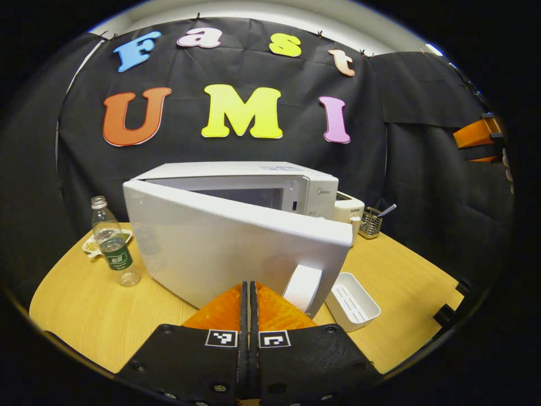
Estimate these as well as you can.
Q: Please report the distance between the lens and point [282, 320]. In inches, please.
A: Point [282, 320] sits about 3.3 in away.
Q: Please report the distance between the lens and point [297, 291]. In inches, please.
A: Point [297, 291] sits about 4.5 in away.
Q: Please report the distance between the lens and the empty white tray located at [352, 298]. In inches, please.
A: The empty white tray located at [352, 298] sits about 11.2 in away.
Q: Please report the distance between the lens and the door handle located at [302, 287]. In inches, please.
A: The door handle located at [302, 287] sits about 4.6 in away.
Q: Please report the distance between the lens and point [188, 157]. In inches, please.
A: Point [188, 157] sits about 24.4 in away.
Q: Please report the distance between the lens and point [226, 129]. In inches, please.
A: Point [226, 129] sits about 25.7 in away.
